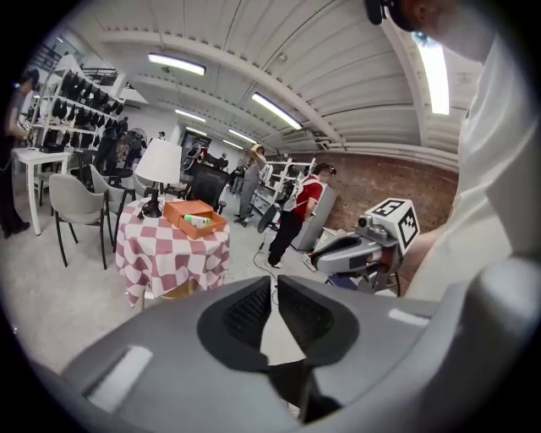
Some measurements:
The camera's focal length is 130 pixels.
Query: Find the distance between the surface at [212, 205] and the camera.
Result: Relative to the camera, the surface at [212, 205] sits at a depth of 1.75 m.
Query: hey which is further back, the surface at [254, 245] or the surface at [310, 165]
Result: When the surface at [254, 245] and the surface at [310, 165] are compared by camera distance, the farther is the surface at [310, 165].
Query: From the camera's point of view, is the surface at [342, 123] more than 1.2 m away? (Y/N)
Result: Y.
Query: Which is farther away in this picture, the surface at [261, 142] or the surface at [336, 200]?
Result: Of the surface at [261, 142] and the surface at [336, 200], the more remote from the camera is the surface at [261, 142].
Query: Estimate the camera's range to the surface at [379, 161].
Result: Along the camera's viewing axis, the surface at [379, 161] is 2.01 m out.
Query: Any idea how far the surface at [254, 245] is from the surface at [342, 123]?
Result: Measured point to point, the surface at [254, 245] and the surface at [342, 123] are 3.04 m apart.
